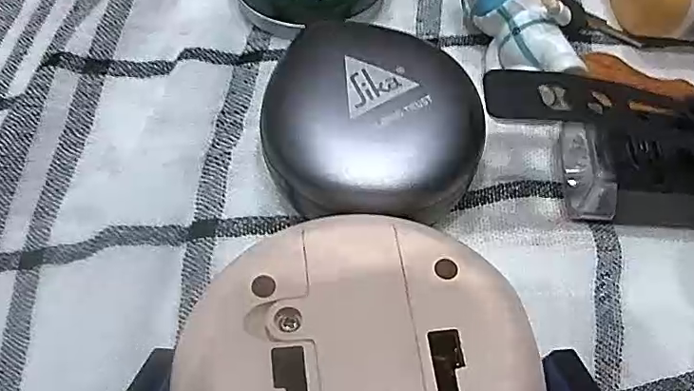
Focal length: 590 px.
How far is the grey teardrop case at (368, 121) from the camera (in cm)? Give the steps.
Actual size ≈ 5.1 cm
Opposite edges: (261, 115), (485, 128)
Size in the image = √((485 - 261)² + (128 - 115)²) = 224 px
Depth = focal length · actual size / size in the image = 590 · 5.1 / 224 = 13.4 cm
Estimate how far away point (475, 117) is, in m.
0.132
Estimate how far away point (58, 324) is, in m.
0.126
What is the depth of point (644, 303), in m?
0.135
